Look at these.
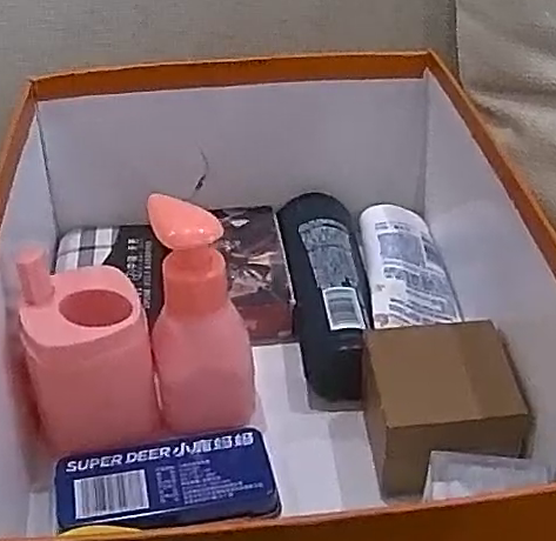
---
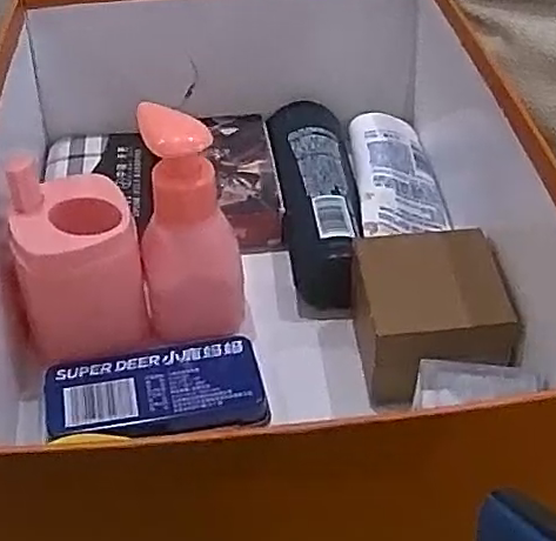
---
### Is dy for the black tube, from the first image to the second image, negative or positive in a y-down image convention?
negative

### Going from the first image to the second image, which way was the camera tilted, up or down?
down

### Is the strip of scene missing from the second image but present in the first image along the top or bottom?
top

